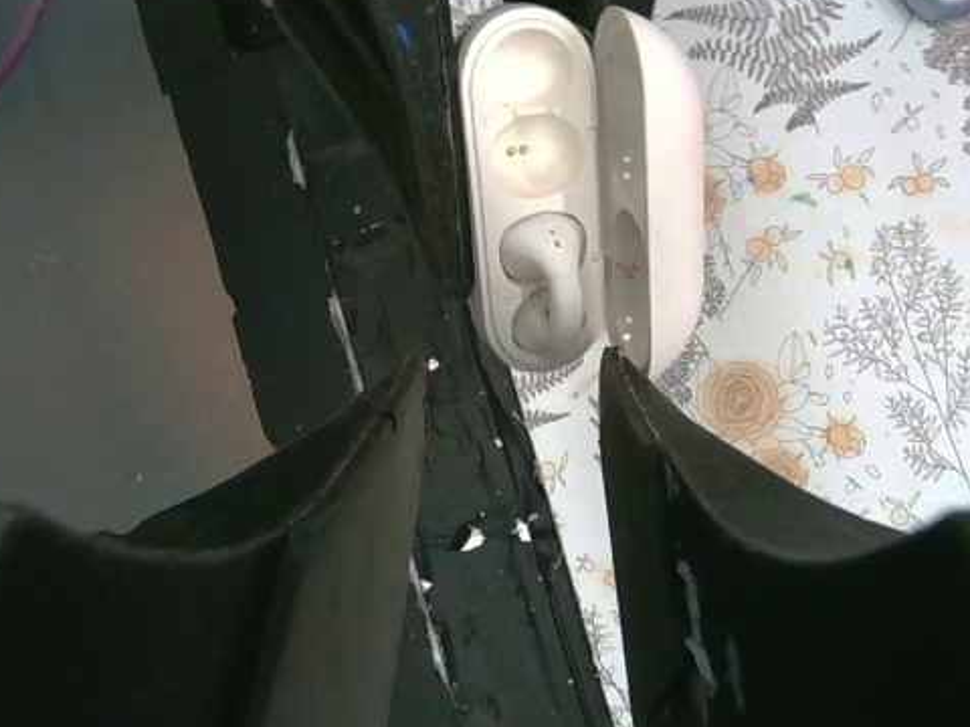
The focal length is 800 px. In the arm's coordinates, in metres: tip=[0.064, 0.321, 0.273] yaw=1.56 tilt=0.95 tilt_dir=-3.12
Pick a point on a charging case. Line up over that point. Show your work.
Charging case: at (585, 130)
Spot straight below the gripper: (512, 373)
Gap right in the image ≈ 0.014 m
Gap up in the image ≈ 0.043 m
Image right, in the arm's axes = (cos(yaw), sin(yaw)) = (cos(1.56), sin(1.56)) = (0.011, 1.000)
Image up, in the arm's axes = (-sin(yaw), cos(yaw)) = (-1.000, 0.011)
Move = gap right × image right + gap up × image up = 0.014 × (0.011, 1.000) + 0.043 × (-1.000, 0.011) = (-0.043, 0.014) m
Goal = tip + move = (0.064, 0.321) + (-0.043, 0.014) = (0.021, 0.335) m
Length of the move = √((-0.043)² + 0.014²) = 0.045 m
Lined up already (within 0.02 m)? 0.045 ≥ 0.02, so no
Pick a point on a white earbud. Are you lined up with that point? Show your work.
White earbud: at (544, 247)
Spot straight below the gripper: (512, 373)
Gap right in the image ≈ 0.006 m
Gap up in the image ≈ 0.022 m
Image right, in the arm's axes = (cos(yaw), sin(yaw)) = (cos(1.56), sin(1.56)) = (0.011, 1.000)
Image up, in the arm's axes = (-sin(yaw), cos(yaw)) = (-1.000, 0.011)
Move = gap right × image right + gap up × image up = 0.006 × (0.011, 1.000) + 0.022 × (-1.000, 0.011) = (-0.022, 0.006) m
Goal = tip + move = (0.064, 0.321) + (-0.022, 0.006) = (0.042, 0.327) m
Length of the move = √((-0.022)² + 0.006²) = 0.023 m
Lined up (within 0.02 m)? 0.023 ≥ 0.02, so no
